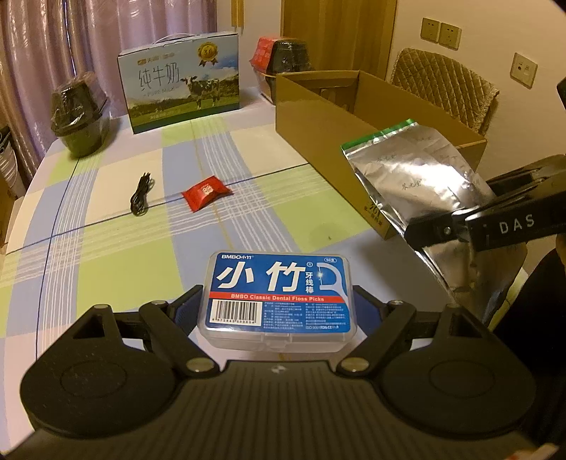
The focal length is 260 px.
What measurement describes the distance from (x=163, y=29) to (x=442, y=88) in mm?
1274

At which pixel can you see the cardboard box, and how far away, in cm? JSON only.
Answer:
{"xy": [318, 117], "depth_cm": 36.2}

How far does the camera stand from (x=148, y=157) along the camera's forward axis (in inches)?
17.72

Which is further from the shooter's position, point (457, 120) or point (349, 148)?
point (457, 120)

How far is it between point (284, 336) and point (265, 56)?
0.624 m

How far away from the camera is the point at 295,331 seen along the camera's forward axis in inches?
4.77

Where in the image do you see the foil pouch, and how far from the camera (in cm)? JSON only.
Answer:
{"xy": [417, 184], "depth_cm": 17.1}

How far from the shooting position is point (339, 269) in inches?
5.68

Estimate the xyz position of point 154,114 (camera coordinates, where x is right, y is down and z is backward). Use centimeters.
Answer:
(-28.3, -25.6, -50.7)

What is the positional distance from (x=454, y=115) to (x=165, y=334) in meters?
0.912

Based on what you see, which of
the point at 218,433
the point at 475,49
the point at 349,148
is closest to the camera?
the point at 218,433

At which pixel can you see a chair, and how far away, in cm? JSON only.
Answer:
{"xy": [445, 81], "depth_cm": 63.9}

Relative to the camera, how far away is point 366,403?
0.047 metres

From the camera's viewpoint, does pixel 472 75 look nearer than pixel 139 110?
No

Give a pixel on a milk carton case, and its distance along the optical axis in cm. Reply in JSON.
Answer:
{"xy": [180, 81], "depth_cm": 48.4}

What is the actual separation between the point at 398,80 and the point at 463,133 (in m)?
0.614

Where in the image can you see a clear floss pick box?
(279, 297)

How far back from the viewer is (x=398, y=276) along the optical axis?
0.291 metres

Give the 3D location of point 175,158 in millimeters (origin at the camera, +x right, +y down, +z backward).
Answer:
(-192, -128, -446)

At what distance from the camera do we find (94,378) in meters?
0.046

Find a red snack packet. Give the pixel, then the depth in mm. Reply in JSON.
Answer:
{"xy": [207, 193], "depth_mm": 363}

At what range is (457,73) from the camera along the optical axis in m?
0.589

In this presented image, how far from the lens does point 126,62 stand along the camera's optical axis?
39.3 cm
